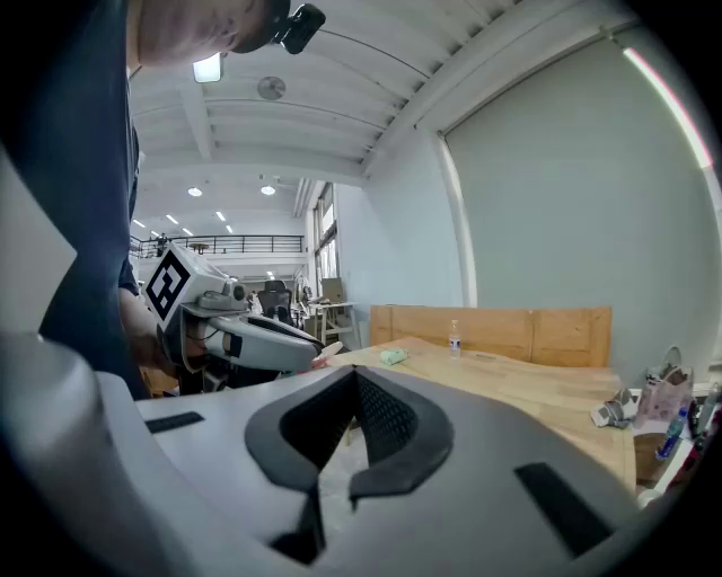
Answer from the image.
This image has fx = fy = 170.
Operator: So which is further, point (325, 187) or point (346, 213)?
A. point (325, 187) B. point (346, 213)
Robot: A
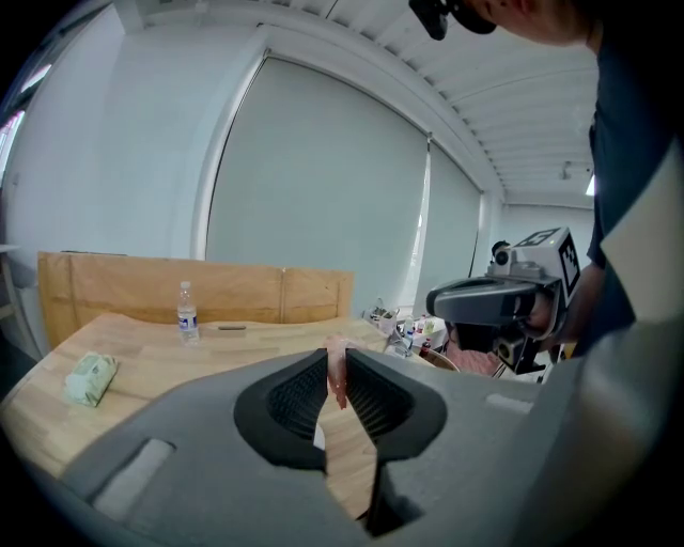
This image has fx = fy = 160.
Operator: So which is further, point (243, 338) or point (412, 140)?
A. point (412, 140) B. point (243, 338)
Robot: A
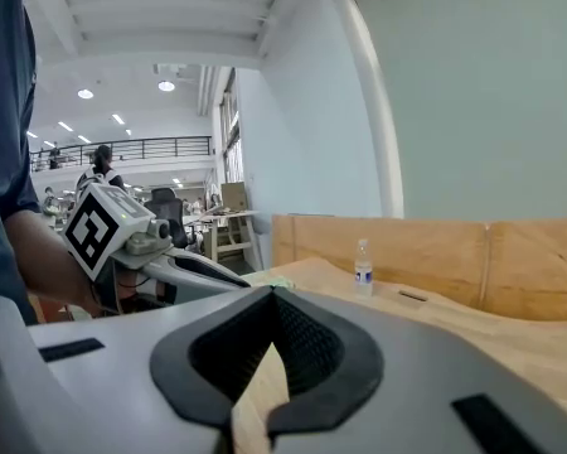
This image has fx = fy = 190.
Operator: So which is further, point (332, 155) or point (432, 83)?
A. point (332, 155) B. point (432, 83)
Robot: A
